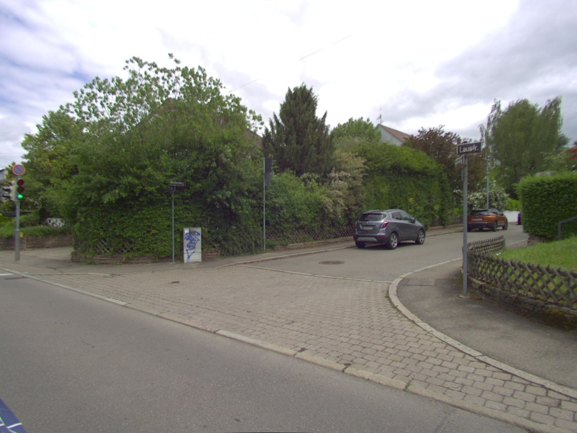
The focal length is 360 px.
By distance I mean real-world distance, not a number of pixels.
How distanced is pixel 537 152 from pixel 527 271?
144ft

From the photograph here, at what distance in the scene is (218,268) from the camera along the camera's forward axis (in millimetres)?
11347

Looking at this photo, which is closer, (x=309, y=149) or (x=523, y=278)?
(x=523, y=278)

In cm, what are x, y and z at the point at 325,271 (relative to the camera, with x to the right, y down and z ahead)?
(107, 154, 1051)

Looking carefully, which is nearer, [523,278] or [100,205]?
[523,278]

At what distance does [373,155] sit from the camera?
20.9 meters

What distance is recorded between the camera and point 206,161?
40.2ft

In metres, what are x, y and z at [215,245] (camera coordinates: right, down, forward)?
(-2.67, 1.01, 12.88)

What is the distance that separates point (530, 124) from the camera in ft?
146

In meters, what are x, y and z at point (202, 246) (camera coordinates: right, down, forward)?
(-3.08, 1.03, 12.65)

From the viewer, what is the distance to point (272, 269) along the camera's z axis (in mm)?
11077

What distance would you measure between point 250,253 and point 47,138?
58.5ft

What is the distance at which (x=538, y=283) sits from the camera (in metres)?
5.62

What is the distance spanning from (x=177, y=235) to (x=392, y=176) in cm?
1456

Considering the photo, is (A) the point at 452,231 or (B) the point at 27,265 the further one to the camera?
(A) the point at 452,231

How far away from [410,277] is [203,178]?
777cm

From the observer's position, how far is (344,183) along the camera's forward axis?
17.4 meters

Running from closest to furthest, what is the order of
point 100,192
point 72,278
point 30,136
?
point 72,278 → point 100,192 → point 30,136

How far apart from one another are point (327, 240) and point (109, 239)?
9.76 m

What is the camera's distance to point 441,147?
27.9 metres

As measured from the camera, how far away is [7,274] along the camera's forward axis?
1130cm

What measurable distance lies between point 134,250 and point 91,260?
5.51 ft

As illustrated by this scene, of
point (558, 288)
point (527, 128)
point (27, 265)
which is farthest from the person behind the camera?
point (527, 128)
